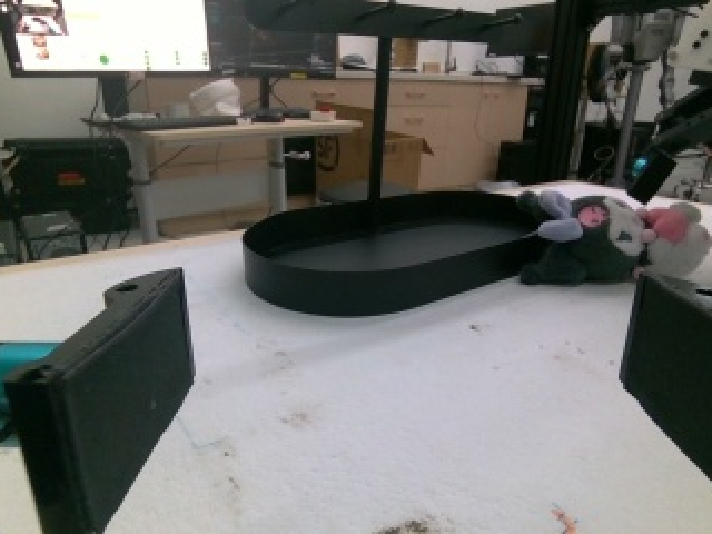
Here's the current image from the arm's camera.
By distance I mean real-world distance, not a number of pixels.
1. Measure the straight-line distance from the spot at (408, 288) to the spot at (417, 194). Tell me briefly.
Approximately 0.20 m.
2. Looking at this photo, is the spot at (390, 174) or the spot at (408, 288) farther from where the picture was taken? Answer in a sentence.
The spot at (390, 174) lies farther out.
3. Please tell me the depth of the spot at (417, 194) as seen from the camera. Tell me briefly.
Estimated at 0.48 m.
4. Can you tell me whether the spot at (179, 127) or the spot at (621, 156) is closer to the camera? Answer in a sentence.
The spot at (179, 127) is closer to the camera.
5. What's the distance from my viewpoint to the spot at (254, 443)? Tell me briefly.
Somewhere near 0.20 m.
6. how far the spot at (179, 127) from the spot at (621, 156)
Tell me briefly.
Best guess: 3.17 m.
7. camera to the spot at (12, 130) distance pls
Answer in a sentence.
I'd say 2.47 m.
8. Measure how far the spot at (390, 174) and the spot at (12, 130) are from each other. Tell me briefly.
Best guess: 1.96 m.
